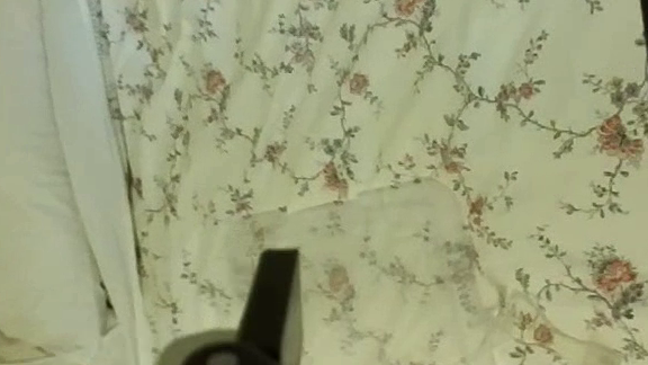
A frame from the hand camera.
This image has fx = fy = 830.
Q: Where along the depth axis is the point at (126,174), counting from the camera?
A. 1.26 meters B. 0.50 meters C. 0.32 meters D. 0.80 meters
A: A
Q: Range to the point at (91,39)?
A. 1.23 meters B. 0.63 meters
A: A
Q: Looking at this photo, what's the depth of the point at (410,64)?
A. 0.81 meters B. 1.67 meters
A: A
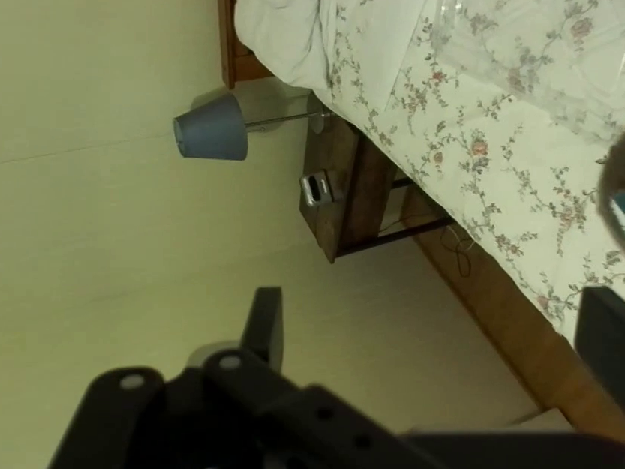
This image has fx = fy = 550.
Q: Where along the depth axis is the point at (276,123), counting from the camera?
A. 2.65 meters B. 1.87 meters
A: B
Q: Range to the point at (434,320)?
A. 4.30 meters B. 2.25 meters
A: B
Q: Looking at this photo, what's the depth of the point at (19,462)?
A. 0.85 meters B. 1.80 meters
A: B
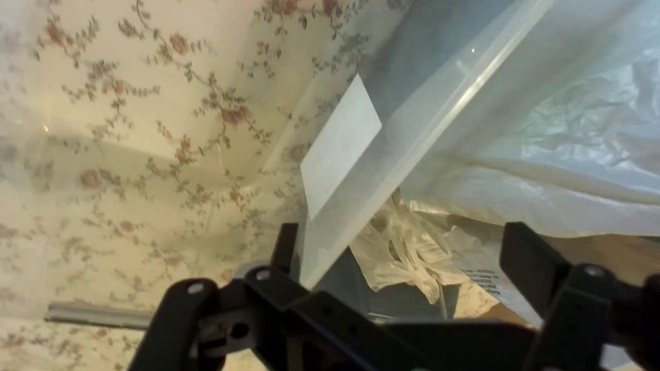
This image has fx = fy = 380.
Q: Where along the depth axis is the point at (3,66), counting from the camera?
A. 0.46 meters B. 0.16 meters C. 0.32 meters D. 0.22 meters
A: A
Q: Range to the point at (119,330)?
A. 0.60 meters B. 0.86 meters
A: B
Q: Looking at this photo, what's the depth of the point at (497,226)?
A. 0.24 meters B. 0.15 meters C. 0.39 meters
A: C
